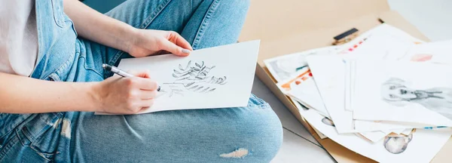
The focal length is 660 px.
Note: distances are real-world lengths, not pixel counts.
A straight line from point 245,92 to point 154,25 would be 1 foot long.
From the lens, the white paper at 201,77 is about 5 feet away.
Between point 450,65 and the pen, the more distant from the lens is point 450,65.
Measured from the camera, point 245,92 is 4 feet away.
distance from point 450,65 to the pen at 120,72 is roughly 3 feet
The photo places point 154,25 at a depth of 5 feet.
